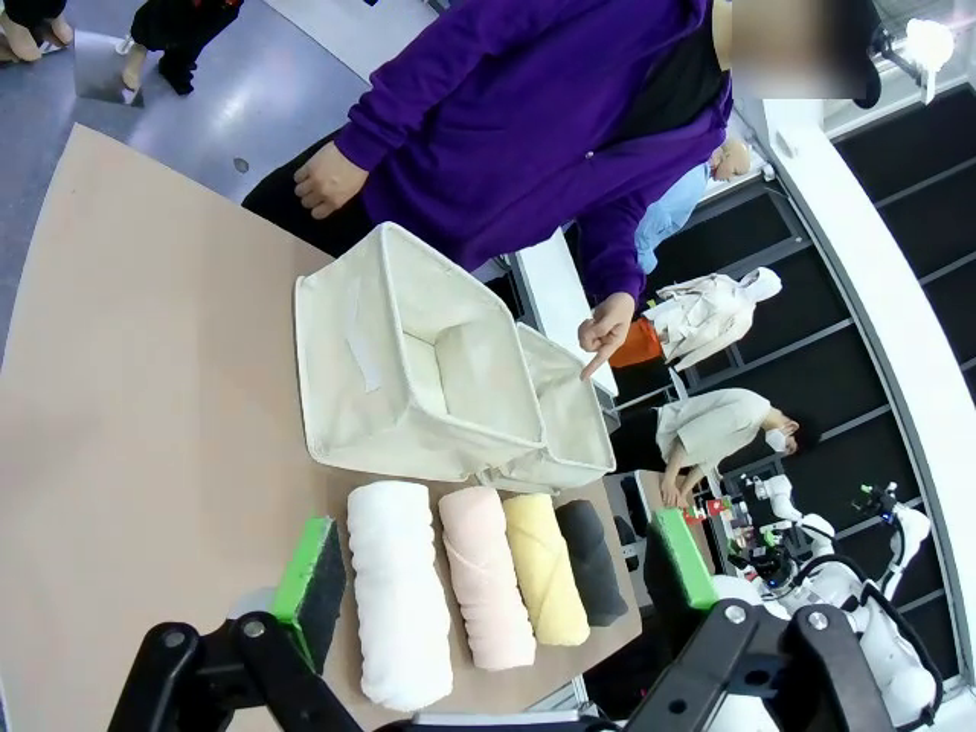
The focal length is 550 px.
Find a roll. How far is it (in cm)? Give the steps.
Position in the image: (473, 517)
Edges: (454, 587), (515, 572)
Apparent span = √((515 - 454)² + (587 - 572)²) = 63 px
Physical span ≈ 7.2 cm
Depth = focal length × physical span / apparent span = 550 × 7.2 / 63 = 62.9 cm
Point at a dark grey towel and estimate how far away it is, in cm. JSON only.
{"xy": [581, 526], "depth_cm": 89.0}
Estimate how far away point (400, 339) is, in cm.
48.4
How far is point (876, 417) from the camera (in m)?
3.517
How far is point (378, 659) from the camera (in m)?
0.421
